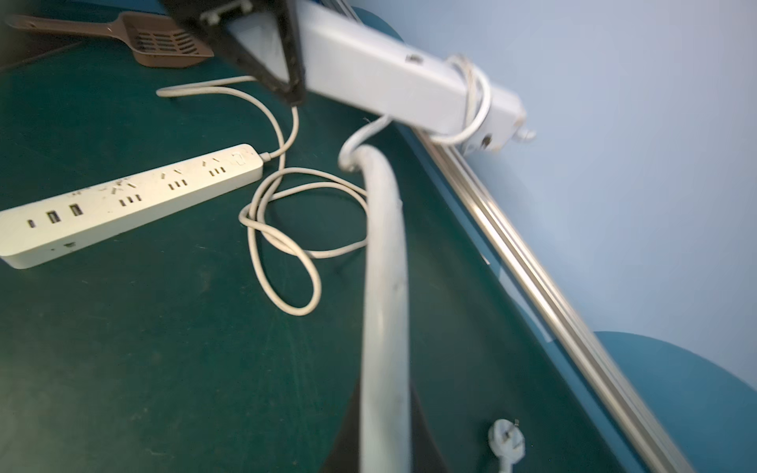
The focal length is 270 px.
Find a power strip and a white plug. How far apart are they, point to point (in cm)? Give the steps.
Power strip: at (219, 174), depth ≈ 31.6 cm
White plug: at (506, 436), depth ≈ 32.1 cm
Gap in the image plane ≈ 45.3 cm
Depth gap = 32.1 - 31.6 = 0.5 cm
Straight-line distance = sqrt(gap in the image plane^2 + depth gap^2) = sqrt(45.3^2 + 0.5^2) = 45.3 cm
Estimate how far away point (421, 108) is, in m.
0.200
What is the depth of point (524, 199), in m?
0.419
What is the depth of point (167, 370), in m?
0.232
